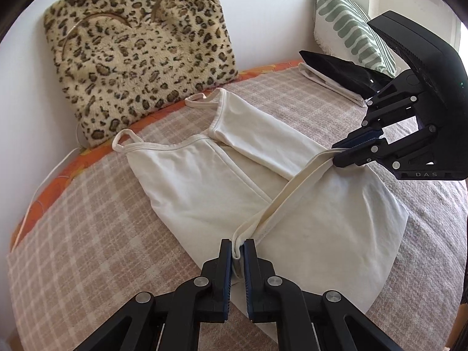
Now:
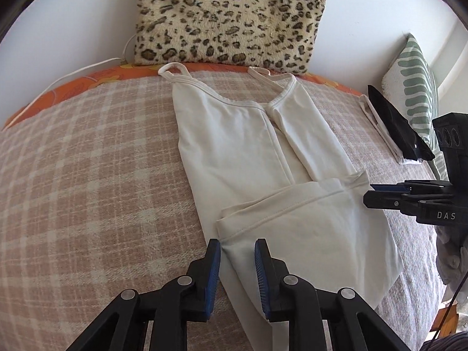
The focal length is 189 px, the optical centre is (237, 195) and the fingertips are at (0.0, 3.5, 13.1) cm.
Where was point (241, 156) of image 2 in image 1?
[204, 189]
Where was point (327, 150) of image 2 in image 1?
[280, 140]
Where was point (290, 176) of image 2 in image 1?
[253, 185]
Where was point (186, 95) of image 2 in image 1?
[139, 160]
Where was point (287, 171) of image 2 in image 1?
[248, 182]
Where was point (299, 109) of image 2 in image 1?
[239, 117]
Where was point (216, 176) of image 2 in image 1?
[190, 216]
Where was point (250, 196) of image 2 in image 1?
[226, 220]
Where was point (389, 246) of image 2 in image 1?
[387, 200]
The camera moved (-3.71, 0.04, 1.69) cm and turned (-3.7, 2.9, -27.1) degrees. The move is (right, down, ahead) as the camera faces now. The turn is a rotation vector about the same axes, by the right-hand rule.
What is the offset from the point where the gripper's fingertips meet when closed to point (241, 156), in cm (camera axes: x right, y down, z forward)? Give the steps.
Same point in image 1: (204, 189)
Lens distortion: small
Corrected for the turn = (204, 189) rotated by (3.7, -2.9, 27.1) degrees = (203, 160)
Parallax in x = 203 - 241 = -38 px
Pixels from centre = 203 - 237 = -34 px
Depth = (focal length · move right - pixels from centre · move ahead) / parallax = (189 · (-3.71) - (-34) · 1.69) / (-38) = (-701.19 - (-57.46)) / (-38) = -643.73 / (-38) = 16.9 cm
Right of the camera = (x - centre x) · depth / focal length = (241 - 237) · 16.9 / 189 = 0.4 cm
Down from the camera = (y - centre y) · depth / focal length = (156 - 195) · 16.9 / 189 = -3.5 cm
From the fingertips = (right, down, depth) - fingertips = (0.4, -3.5, 16.9) - (0.0, 3.5, 13.1) = (0.4, -7.0, 3.8) cm
Between the fingers? no
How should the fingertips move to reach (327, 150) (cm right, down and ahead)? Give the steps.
Same point in image 1: (280, 140)
Lens distortion: too large to triangulate
Depth ≈ 20.6 cm
Right of the camera ≈ 10.9 cm
Down from the camera ≈ -5.4 cm
From the fingertips = (right, down, depth) - fingertips = (10.9, -5.4, 20.6) - (0.0, 3.5, 13.1) = (10.9, -8.9, 7.5) cm
Between the fingers? no
